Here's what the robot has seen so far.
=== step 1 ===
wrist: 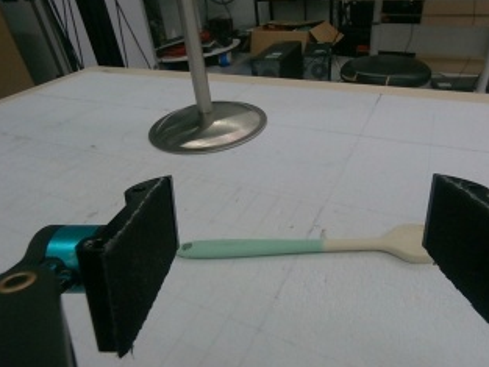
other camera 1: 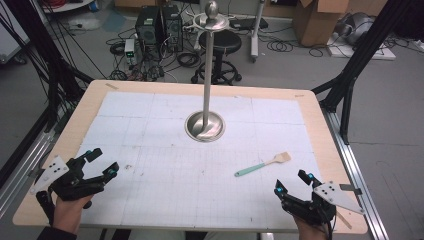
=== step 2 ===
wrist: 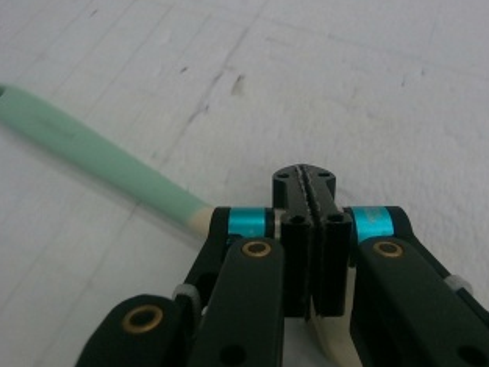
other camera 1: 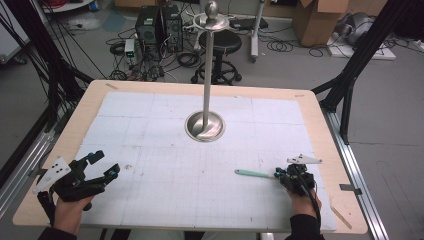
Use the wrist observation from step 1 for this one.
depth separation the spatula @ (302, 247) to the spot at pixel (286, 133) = 15.0 cm
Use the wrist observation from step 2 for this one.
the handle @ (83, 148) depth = 13.0 cm
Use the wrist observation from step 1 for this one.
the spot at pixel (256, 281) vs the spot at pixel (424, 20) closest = The spot at pixel (256, 281)
